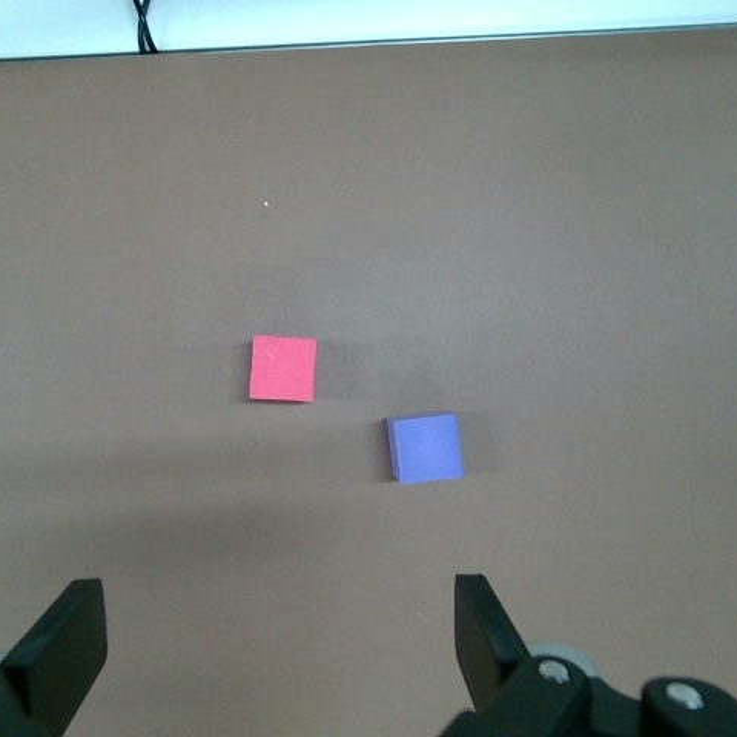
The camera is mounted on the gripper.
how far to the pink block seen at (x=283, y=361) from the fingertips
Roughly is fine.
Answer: 0.40 m
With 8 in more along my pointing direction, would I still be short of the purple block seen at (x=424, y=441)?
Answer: yes
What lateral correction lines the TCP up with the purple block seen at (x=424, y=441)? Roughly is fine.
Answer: 0.11 m to the right
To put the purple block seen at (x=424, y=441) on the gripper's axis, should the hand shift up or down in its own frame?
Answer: down
